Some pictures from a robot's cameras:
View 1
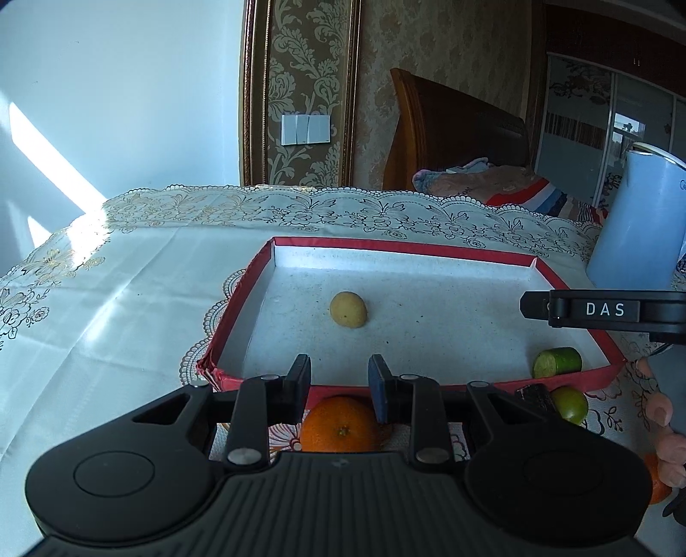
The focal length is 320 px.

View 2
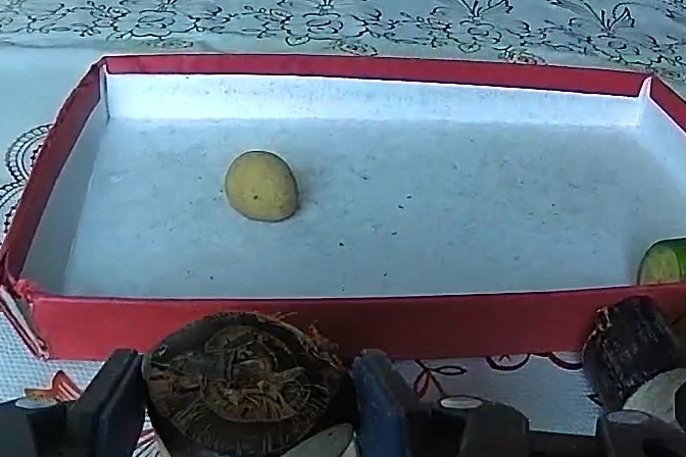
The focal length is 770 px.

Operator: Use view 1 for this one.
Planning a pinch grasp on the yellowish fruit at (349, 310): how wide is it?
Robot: 31mm.
